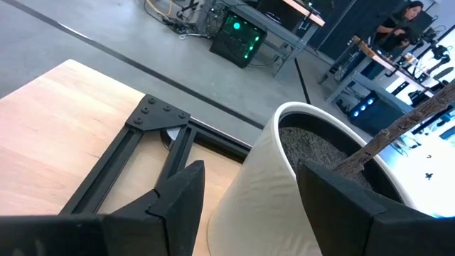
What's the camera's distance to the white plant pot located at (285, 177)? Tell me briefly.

The depth is 125 mm.

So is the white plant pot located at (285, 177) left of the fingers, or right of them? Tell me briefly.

Hmm, right.

